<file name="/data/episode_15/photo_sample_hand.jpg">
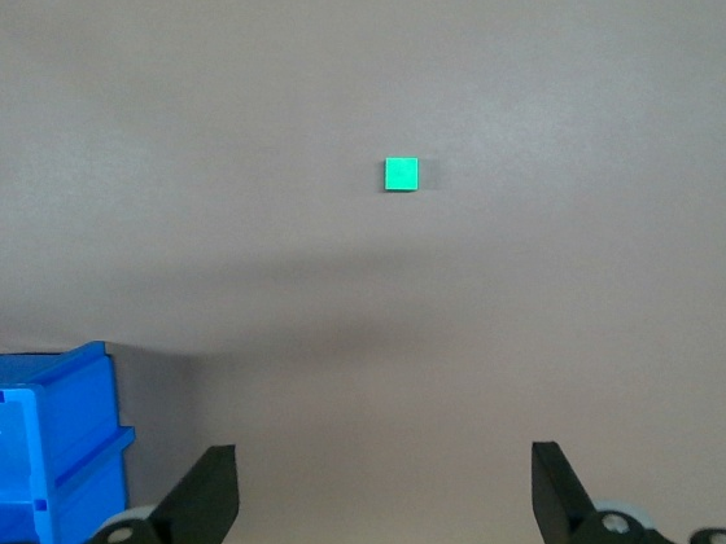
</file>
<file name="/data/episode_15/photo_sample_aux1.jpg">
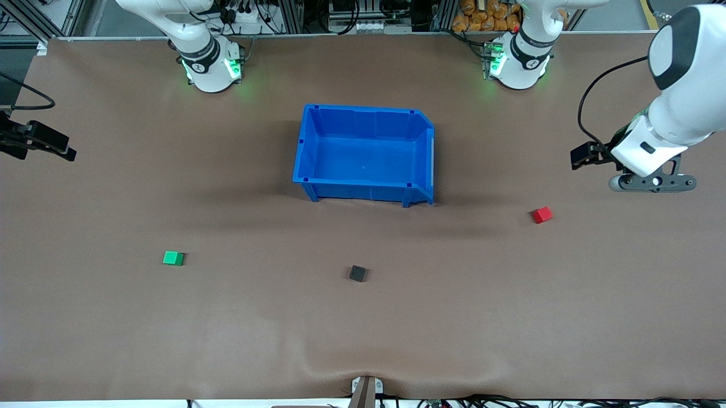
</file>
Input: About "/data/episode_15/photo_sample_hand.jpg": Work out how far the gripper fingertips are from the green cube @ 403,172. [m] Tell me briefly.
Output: 0.432 metres from the fingertips.
